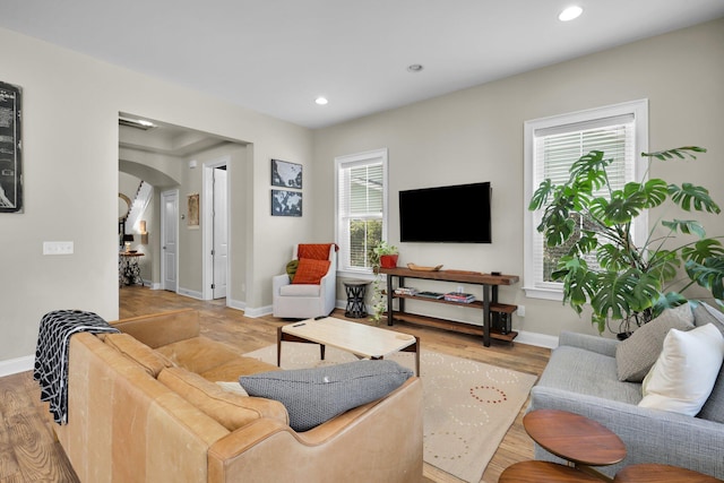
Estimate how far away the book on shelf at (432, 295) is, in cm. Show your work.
Opposite edges: (417, 293), (443, 297)
Physical size ≈ 31.3 cm
Size in pixels = √((443 - 417)² + (297 - 293)²) = 26 px
Focal length ≈ 350 px
Depth = focal length × physical size / size in pixels = 350 × 31.3 / 26 = 421.3 cm
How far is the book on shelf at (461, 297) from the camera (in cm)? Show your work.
Opposite edges: (443, 296), (475, 299)
Physical size ≈ 34.0 cm
Size in pixels = √((475 - 443)² + (299 - 296)²) = 32 px
Depth = focal length × physical size / size in pixels = 350 × 34.0 / 32 = 371.9 cm
